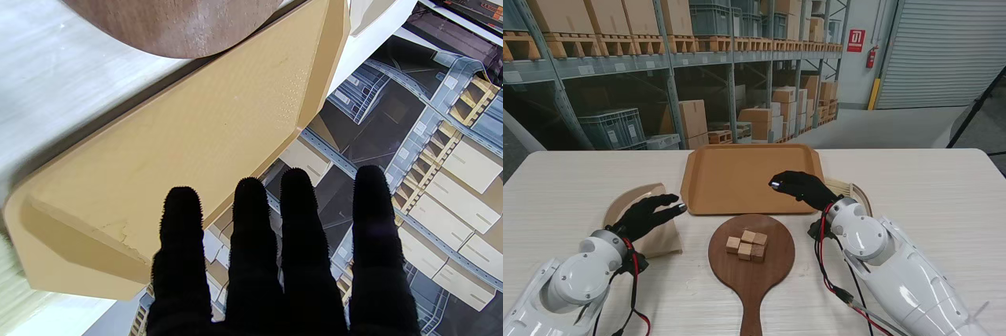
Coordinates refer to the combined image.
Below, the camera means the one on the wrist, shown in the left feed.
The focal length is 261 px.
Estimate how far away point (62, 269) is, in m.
0.180
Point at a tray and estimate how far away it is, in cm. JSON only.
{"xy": [168, 157], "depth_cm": 23.9}
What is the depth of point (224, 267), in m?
0.554
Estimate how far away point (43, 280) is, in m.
0.172
